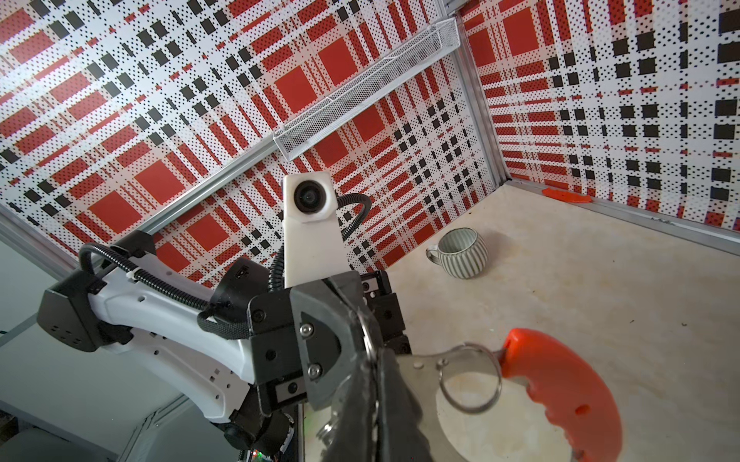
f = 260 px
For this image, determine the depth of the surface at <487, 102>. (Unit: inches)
27.6 inches.

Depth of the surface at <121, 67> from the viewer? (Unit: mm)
502 millimeters.

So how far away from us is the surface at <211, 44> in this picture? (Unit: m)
0.528 meters.

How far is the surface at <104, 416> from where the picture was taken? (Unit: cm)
74.7 centimeters.

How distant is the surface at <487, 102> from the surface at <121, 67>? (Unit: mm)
821 millimeters.

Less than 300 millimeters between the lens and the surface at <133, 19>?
No.

